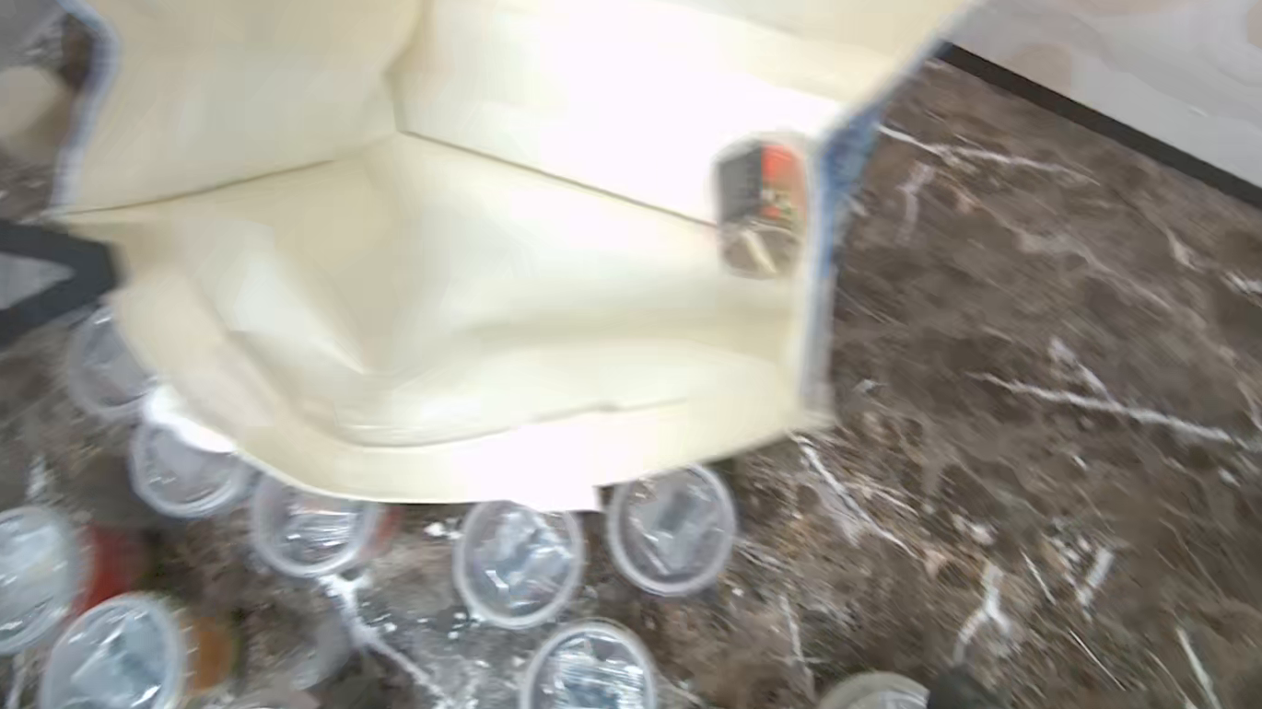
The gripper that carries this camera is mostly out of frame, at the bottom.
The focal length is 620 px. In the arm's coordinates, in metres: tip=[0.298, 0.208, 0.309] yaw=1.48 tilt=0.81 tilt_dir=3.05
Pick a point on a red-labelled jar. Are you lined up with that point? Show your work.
Red-labelled jar: at (28, 572)
Spot straight below the gripper: (657, 624)
Offset right in the picture: about -0.333 m
Offset up in the picture: about 0.023 m
Picture right, in the arm's axes = (cos(yaw), sin(yaw)) = (cos(1.48), sin(1.48)) = (0.091, 0.996)
Picture up, in the arm's axes = (-sin(yaw), cos(yaw)) = (-0.996, 0.091)
Move = offset right * picture right + offset up * picture up = -0.333 * (0.091, 0.996) + 0.023 * (-0.996, 0.091) = (-0.053, -0.330) m
Target = tip + move = (0.298, 0.208) + (-0.053, -0.330) = (0.245, -0.122) m
Distance to move = sqrt((-0.053)^2 + (-0.330)^2) = 0.334 m
Lined up (within 0.02 m)? 0.334 >= 0.02, so no
